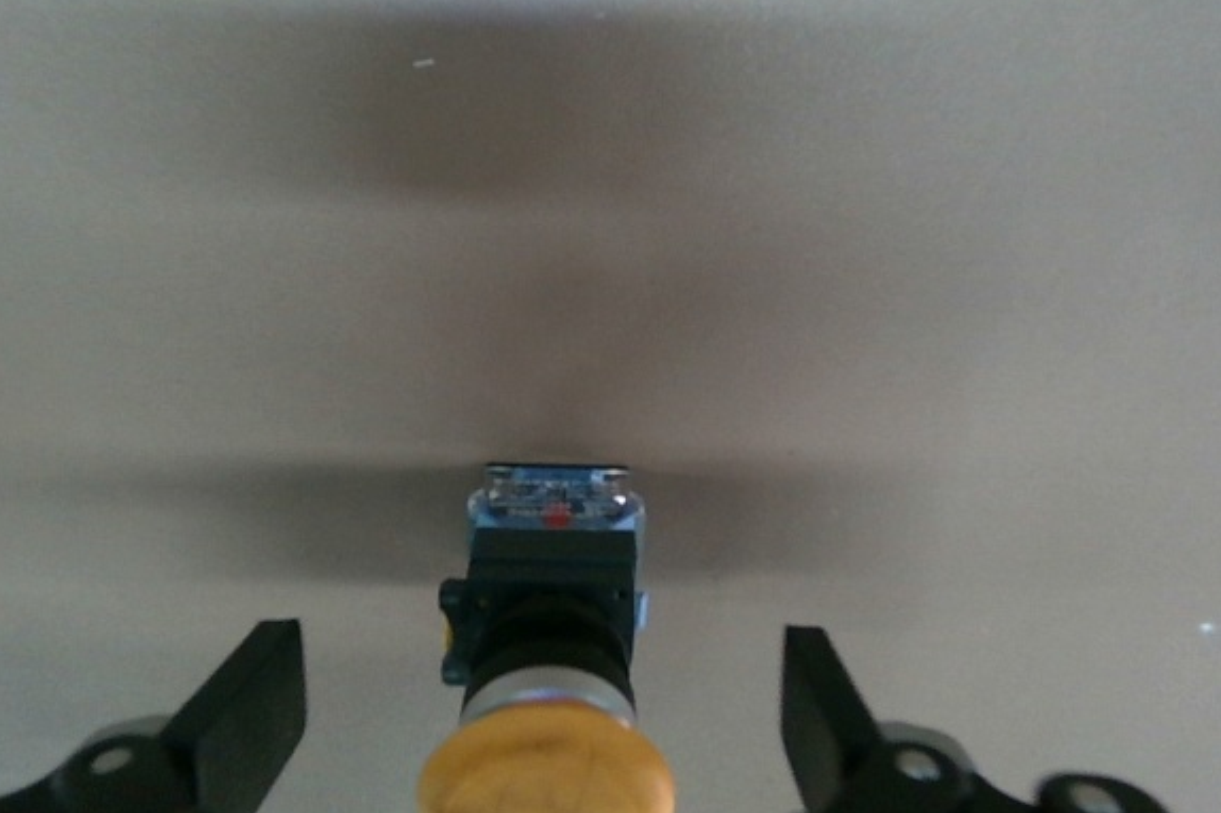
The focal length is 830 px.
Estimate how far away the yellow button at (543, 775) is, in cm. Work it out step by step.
Actual size ≈ 3.7 cm
Opposite edges: (420, 775), (671, 775)
Size in pixels = 671 − 420 = 251 px
Distance = focal length × actual size ÷ size in pixels = 830 × 3.7 ÷ 251 = 12.2 cm
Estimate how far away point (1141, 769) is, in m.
0.233
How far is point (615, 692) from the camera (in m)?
0.129
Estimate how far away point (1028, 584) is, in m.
0.206
